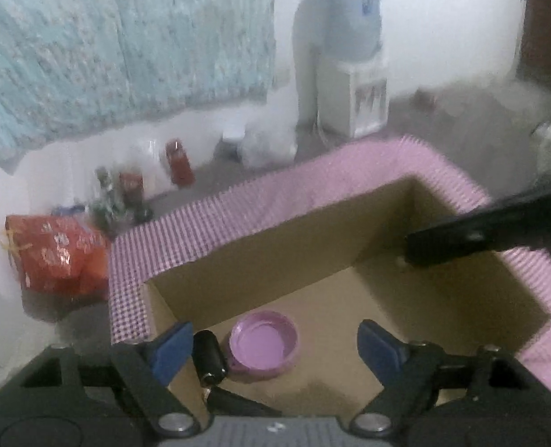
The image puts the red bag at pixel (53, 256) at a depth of 81.8 centimetres.
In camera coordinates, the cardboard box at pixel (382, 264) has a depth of 39.6 centimetres.
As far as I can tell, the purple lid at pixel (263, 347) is 33.1 centimetres from the camera.
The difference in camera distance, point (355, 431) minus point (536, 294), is -15.8 centimetres.
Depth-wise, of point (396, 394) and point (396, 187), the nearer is point (396, 394).
